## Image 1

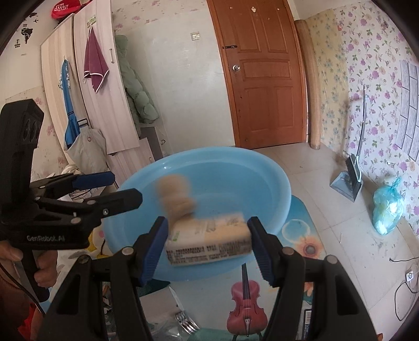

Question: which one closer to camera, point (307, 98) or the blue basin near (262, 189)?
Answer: The blue basin near (262, 189)

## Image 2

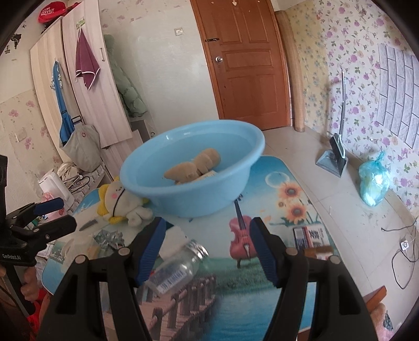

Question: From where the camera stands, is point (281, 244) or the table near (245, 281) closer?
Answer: Point (281, 244)

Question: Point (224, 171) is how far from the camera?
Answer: Roughly 17.4 centimeters

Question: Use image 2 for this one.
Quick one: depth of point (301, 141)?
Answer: Roughly 141.9 centimeters

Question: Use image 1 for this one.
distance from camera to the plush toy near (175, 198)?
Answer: Roughly 20.0 centimeters

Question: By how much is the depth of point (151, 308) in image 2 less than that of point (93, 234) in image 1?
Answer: 7.1 centimeters

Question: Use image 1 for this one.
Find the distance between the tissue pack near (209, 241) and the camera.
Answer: Roughly 10.0 centimeters

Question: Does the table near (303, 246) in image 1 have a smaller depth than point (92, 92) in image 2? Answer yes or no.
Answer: Yes

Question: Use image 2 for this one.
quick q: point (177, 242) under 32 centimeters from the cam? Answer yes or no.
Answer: Yes

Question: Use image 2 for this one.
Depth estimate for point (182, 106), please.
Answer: Roughly 152.1 centimeters

